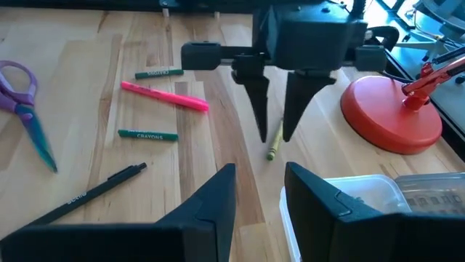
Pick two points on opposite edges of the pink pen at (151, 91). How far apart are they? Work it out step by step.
Physical span ≈ 13.5 cm
Endpoints: (121, 83), (208, 107)
Span in pixels = √((208 − 121)² + (107 − 83)²) = 90 px
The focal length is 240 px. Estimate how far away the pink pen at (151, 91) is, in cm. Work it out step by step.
Distance from the camera = focal length × physical span / span in pixels = 240 × 13.5 / 90 = 36.0 cm
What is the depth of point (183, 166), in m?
0.28
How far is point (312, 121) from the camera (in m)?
0.36
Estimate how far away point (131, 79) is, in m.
0.36
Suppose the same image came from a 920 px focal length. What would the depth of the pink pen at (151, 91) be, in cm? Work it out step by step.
Distance from the camera = focal length × physical span / span in pixels = 920 × 13.5 / 90 = 138.0 cm
